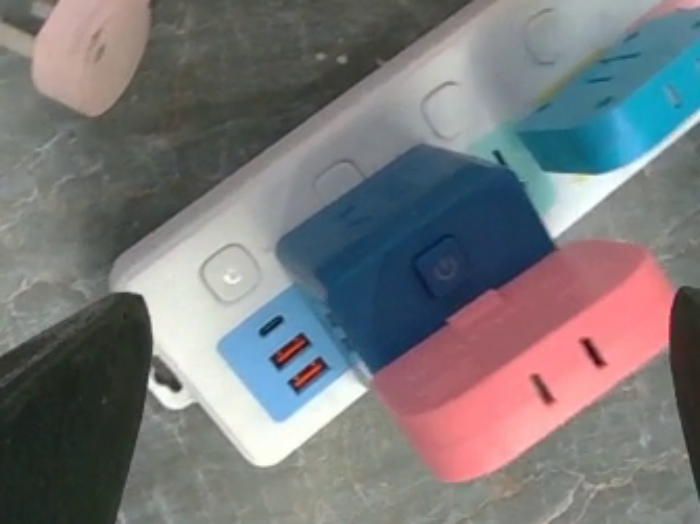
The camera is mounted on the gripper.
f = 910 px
Compared with the dark blue plug at pixel <431, 234>, which side edge of the frame is the pink plug at pixel <561, 332> closer to, left or right?
Right.
If someone accidentally deleted half the image and the pink plug at pixel <561, 332> survived, which half went, right or left?
Left.
